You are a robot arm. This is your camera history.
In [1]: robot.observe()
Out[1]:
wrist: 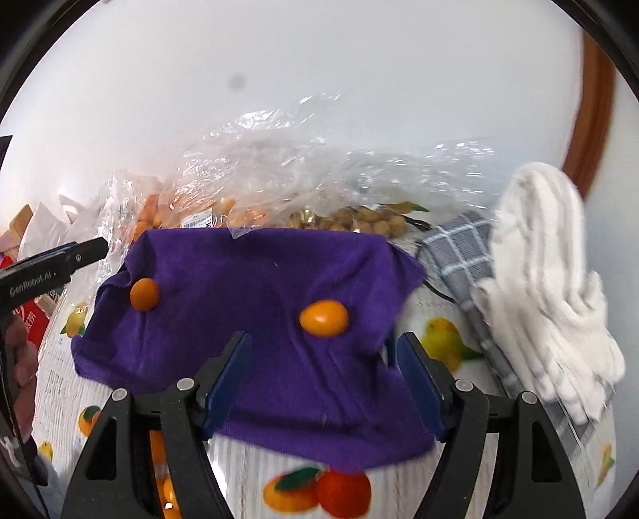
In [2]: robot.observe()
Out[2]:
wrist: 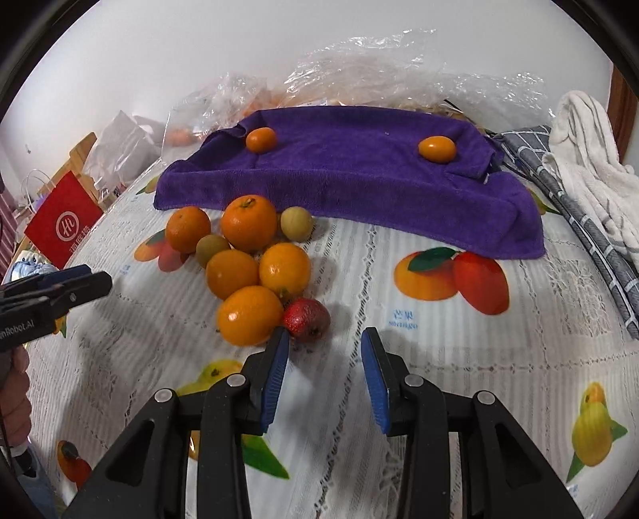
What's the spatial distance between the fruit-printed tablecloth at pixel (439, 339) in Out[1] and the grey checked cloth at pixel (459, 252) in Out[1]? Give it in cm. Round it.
10
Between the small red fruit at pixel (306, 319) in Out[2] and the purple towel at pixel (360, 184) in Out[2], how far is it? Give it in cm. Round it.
10
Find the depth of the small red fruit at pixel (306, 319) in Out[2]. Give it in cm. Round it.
12
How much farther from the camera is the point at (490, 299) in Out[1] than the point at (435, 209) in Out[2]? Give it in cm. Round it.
3
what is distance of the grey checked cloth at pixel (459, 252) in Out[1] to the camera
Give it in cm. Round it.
24
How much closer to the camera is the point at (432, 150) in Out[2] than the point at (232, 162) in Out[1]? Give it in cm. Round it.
7
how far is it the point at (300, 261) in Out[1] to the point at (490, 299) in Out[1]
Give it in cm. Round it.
20
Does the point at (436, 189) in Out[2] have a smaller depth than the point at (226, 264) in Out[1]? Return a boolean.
true
